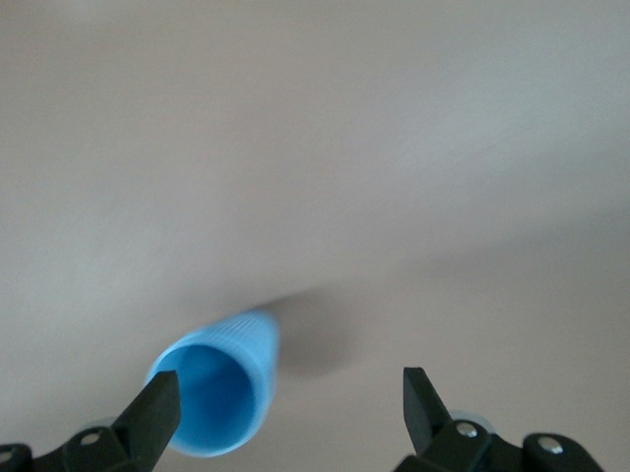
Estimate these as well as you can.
Pixel (17, 55) sits 0.383 m from the camera.
The camera depth at pixel (194, 288) is 0.388 m.
In this image, the depth of pixel (431, 43) is roughly 0.360 m.
Going straight from pixel (17, 55) to pixel (321, 321) covers 0.408 m.
Looking through the camera, pixel (432, 297) is about 0.376 m away.
